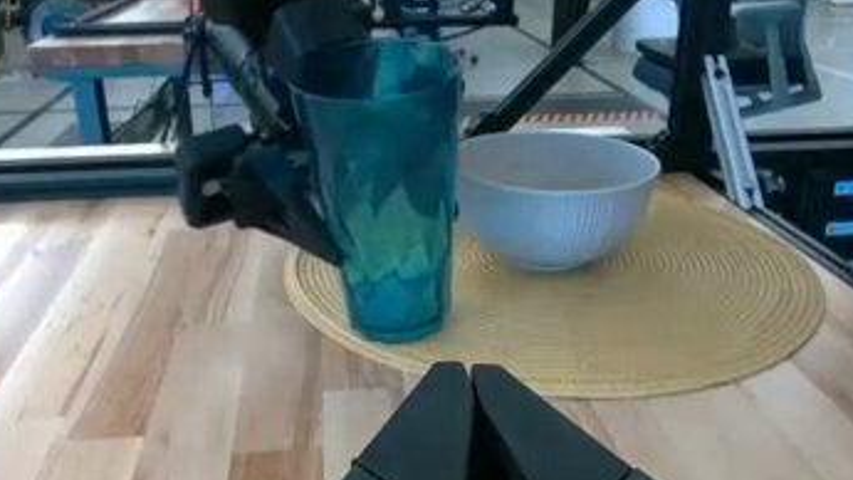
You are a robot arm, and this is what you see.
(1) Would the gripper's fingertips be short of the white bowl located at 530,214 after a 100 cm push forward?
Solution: no
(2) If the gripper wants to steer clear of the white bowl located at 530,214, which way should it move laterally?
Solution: left
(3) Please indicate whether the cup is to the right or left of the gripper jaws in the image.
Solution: left
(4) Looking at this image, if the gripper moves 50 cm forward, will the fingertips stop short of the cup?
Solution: no
